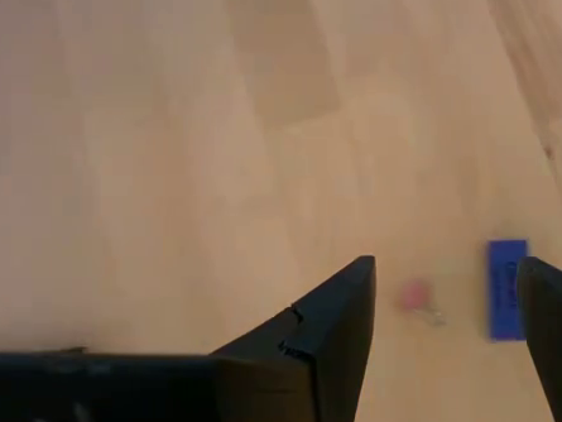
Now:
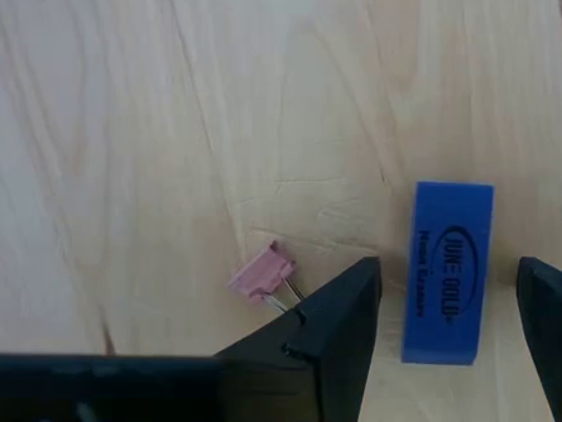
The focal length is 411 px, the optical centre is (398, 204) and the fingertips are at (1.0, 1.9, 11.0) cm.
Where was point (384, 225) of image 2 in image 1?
[473, 264]
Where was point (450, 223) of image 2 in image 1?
[507, 260]
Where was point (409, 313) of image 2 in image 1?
[492, 311]
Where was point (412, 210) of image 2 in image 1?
[486, 255]
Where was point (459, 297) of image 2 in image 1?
[516, 299]
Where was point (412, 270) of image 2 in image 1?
[491, 286]
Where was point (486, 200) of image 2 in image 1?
[523, 247]
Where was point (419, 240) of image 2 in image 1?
[494, 270]
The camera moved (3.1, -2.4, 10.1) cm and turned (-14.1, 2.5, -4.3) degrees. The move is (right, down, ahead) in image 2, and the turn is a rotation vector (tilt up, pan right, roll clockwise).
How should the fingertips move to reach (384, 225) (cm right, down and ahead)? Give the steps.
Same point in image 1: (473, 264)
Lens distortion: small
Corrected for the turn = (473, 264) rotated by (14.1, -2.5, 4.3) degrees = (453, 167)
Shift in x = 453 − 384 = 69 px
Pixels from centre = 453 − 398 = 55 px
Depth = (focal length × move right − pixels from centre × move ahead) ÷ shift = (411 × 3.1 − 55 × 10.1) ÷ 69 = (1274.1 − 555.5) ÷ 69 = 718.6 ÷ 69 = 10.4 cm
Right of the camera = (x − centre x) × depth ÷ focal length = (384 − 398) × 10.4 ÷ 411 = -0.4 cm
Down from the camera = (y − centre y) × depth ÷ focal length = (225 − 204) × 10.4 ÷ 411 = 0.5 cm
From the fingertips = (right, down, depth) − fingertips = (-0.4, 0.5, 10.4) − (1.0, 1.9, 11.0) = (-1.4, -1.4, -0.6) cm
If I closed now, would that point be between the fingertips? maybe
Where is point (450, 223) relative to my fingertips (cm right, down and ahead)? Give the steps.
Same point in image 1: (507, 260)
Lens distortion: small
Corrected for the turn = (507, 260) rotated by (14.1, -2.5, 4.3) degrees = (487, 166)
Shift in y = 166 − 223 = -57 px
Pixels from centre = 166 − 204 = -38 px
Depth = (focal length × move down − pixels from centre × move ahead) ÷ shift = (411 × (-2.4) − (-38) × 10.1) ÷ (-57) = (-986.4 − (-383.8)) ÷ (-57) = -602.6 ÷ (-57) = 10.6 cm
Right of the camera = (x − centre x) × depth ÷ focal length = (450 − 398) × 10.6 ÷ 411 = 1.3 cm
Down from the camera = (y − centre y) × depth ÷ focal length = (223 − 204) × 10.6 ÷ 411 = 0.5 cm
From the fingertips = (right, down, depth) − fingertips = (1.3, 0.5, 10.6) − (1.0, 1.9, 11.0) = (0.3, -1.4, -0.4) cm
If I closed now, would that point be between the fingertips? maybe
